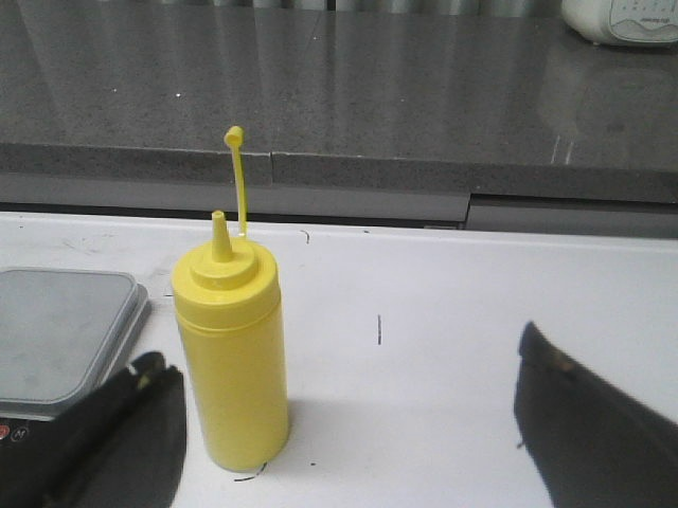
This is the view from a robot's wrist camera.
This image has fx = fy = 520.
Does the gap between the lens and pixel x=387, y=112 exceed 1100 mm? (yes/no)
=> no
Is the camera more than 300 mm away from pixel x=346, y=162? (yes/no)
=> yes
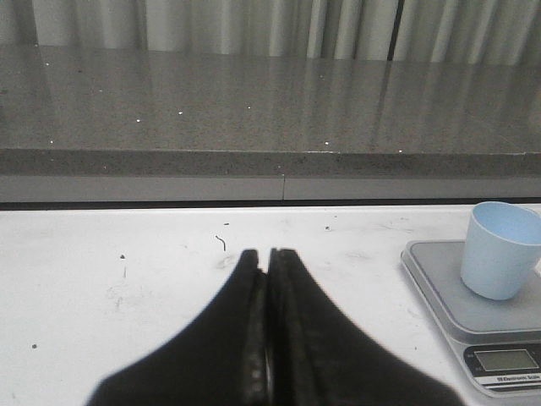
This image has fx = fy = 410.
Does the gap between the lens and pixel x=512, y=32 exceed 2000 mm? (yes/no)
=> no
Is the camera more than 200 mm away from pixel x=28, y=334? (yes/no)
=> yes
